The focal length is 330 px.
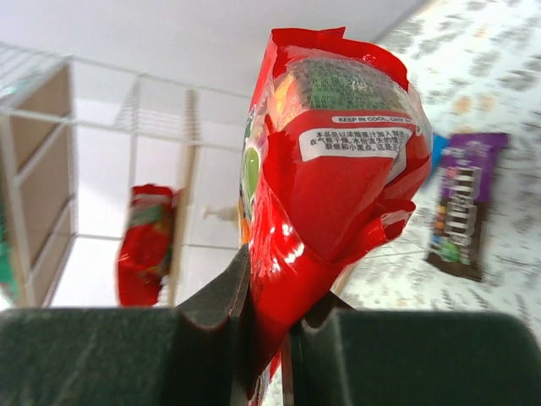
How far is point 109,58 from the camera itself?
625 millimetres

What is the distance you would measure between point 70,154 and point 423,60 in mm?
493

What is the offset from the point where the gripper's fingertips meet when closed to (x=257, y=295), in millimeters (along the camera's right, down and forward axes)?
(-2, 3, -66)

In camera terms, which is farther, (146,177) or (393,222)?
(146,177)

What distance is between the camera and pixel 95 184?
32.30 inches

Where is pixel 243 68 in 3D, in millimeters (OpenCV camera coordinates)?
(-51, -263, 631)

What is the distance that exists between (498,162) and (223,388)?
1.056 ft

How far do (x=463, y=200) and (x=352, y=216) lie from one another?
283 mm

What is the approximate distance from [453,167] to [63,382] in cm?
35.5

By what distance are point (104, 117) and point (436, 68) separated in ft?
2.535

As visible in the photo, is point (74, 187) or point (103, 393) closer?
point (103, 393)

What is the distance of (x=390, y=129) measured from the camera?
85 mm

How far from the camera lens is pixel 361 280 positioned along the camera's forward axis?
0.461 metres

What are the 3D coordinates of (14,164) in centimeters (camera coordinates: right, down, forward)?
(-23.1, -3.8, 29.6)

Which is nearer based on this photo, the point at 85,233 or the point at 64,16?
the point at 64,16

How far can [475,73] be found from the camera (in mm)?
321

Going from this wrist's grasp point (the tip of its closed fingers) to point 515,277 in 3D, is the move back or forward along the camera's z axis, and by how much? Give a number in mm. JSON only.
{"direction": "forward", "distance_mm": 118}

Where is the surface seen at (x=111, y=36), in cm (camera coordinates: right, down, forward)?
(-27.2, -28.9, 55.9)

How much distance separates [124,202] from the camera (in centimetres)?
84.0

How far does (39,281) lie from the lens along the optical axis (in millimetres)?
406

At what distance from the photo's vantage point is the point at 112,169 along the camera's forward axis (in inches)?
32.93

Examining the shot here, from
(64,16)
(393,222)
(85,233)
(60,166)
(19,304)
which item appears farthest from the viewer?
(85,233)

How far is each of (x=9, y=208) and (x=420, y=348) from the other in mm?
382

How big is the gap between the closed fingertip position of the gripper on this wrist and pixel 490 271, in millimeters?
241

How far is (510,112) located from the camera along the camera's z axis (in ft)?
0.936

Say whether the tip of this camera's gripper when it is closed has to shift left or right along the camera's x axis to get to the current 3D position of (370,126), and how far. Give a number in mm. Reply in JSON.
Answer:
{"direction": "right", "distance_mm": 27}

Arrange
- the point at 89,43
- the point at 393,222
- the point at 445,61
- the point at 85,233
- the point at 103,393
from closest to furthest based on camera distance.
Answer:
the point at 103,393
the point at 393,222
the point at 445,61
the point at 89,43
the point at 85,233
